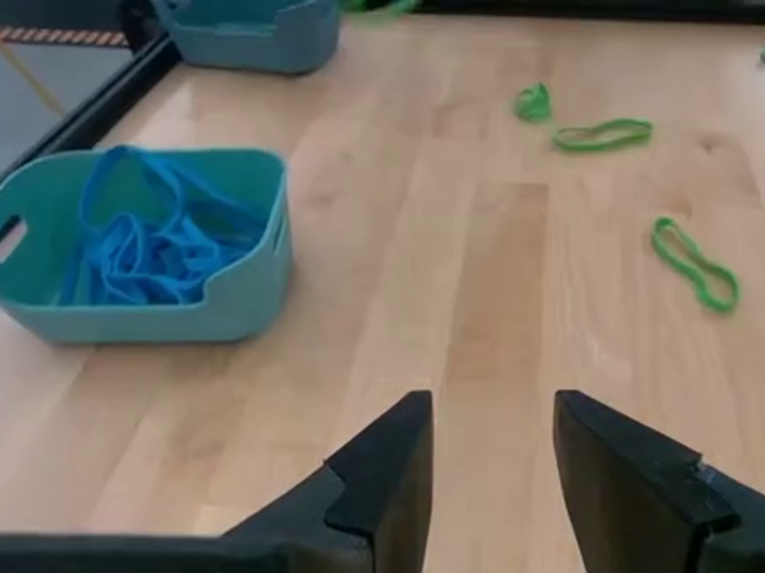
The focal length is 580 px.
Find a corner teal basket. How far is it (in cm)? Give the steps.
Pixel: (273, 36)
Edges: (171, 37), (338, 37)
Size in the image = 338 - 171 = 167 px
Real size ≈ 14.6 cm
Depth = focal length · real size / size in the image = 580 · 14.6 / 167 = 50.7 cm
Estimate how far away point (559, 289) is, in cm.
32.8
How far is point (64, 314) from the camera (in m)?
0.28
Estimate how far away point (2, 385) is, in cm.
29.4
